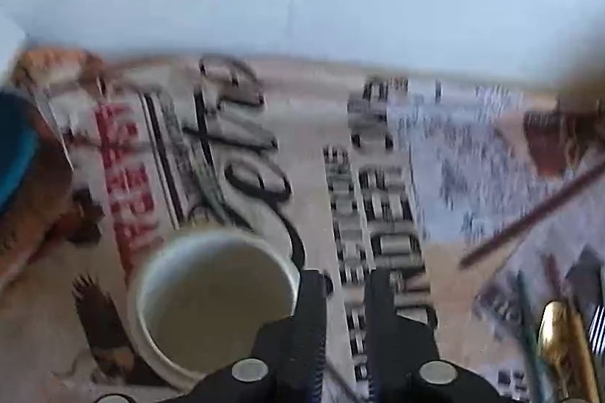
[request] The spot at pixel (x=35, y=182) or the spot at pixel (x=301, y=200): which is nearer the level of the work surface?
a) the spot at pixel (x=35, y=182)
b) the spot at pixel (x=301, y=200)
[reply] b)
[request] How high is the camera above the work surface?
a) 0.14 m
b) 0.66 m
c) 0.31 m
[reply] c)
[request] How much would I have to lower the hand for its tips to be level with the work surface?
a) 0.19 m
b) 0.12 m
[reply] a)
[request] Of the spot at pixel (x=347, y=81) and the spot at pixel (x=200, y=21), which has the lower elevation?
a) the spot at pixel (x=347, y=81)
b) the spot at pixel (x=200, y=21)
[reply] a)
